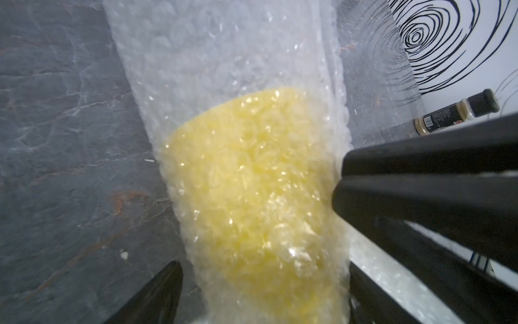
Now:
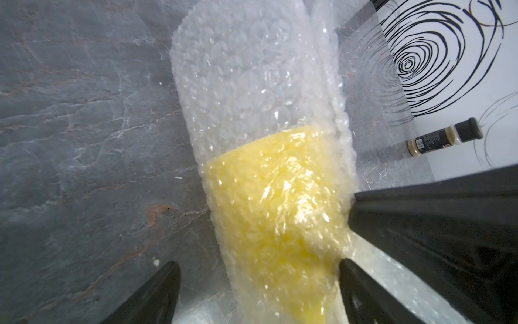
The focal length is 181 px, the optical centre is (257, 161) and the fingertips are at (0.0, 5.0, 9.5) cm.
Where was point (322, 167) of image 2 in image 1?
[309, 136]
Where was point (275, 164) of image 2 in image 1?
[250, 131]
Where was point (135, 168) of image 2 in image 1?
[95, 149]
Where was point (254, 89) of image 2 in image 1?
[221, 42]
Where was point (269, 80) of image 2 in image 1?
[239, 27]
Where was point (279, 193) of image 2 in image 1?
[256, 168]
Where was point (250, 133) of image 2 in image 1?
[215, 97]
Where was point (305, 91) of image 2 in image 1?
[284, 41]
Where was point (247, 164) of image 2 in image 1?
[214, 132]
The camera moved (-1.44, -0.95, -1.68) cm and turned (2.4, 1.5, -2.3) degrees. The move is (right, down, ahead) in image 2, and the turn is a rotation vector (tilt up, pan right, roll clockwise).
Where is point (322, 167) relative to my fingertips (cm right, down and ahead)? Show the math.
Same point in image 1: (309, 136)
Lens distortion: small
With the camera's turn undone = (309, 136) rotated by (-2.4, -1.5, 2.3) degrees = (304, 146)
Disparity in y = 146 - 167 = -21 px
Pixels from centre = 146 - 161 = -15 px
Depth = (focal length * move down - pixels from centre * move ahead) / disparity = (181 * (-0.95) - (-15) * (-1.68)) / (-21) = (-171.95 - 25.2) / (-21) = -197.15 / (-21) = 9.4 cm
Right of the camera = (x - centre x) * depth / focal length = (322 - 257) * 9.4 / 181 = 3.4 cm
Down from the camera = (y - centre y) * depth / focal length = (167 - 161) * 9.4 / 181 = 0.3 cm
Offset = (right, down, depth) - fingertips = (3.4, 0.3, 9.4) - (0.0, 5.0, 9.5) = (3.4, -4.7, -0.1) cm
Between the fingers? no
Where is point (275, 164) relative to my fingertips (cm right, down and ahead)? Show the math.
Same point in image 1: (250, 131)
Lens distortion: small
With the camera's turn undone = (250, 131) rotated by (-2.4, -1.5, 2.3) degrees = (246, 138)
Disparity in x = 246 - 275 = -29 px
Pixels from centre = 246 - 257 = -11 px
Depth = (focal length * move right - pixels from centre * move ahead) / disparity = (181 * (-1.44) - (-11) * (-1.68)) / (-29) = (-260.64 - 18.48) / (-29) = -279.12 / (-29) = 9.6 cm
Right of the camera = (x - centre x) * depth / focal length = (275 - 257) * 9.6 / 181 = 1.0 cm
Down from the camera = (y - centre y) * depth / focal length = (164 - 161) * 9.6 / 181 = 0.2 cm
Offset = (right, down, depth) - fingertips = (1.0, 0.2, 9.6) - (0.0, 5.0, 9.5) = (1.0, -4.8, 0.1) cm
Between the fingers? no
